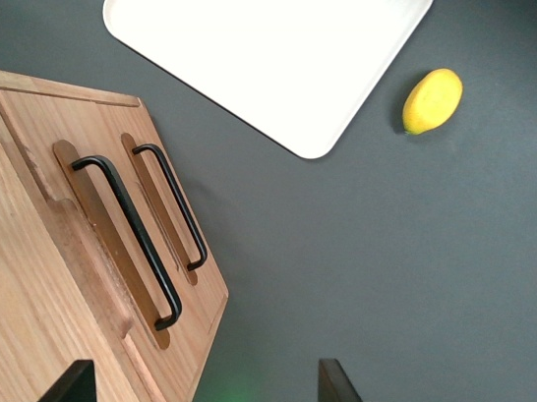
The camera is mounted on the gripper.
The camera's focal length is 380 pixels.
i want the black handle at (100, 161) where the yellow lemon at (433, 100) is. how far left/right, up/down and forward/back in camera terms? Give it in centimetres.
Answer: 36.1 cm to the right, 10.6 cm up and 15.2 cm forward
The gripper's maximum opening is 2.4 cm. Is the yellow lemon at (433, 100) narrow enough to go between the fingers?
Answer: no
